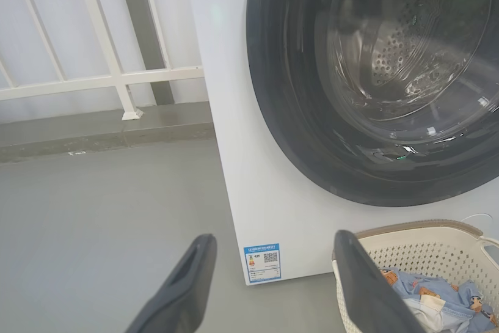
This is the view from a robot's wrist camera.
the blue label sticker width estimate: 6 centimeters.
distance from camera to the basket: 58 centimeters.
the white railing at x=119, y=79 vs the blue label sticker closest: The blue label sticker.
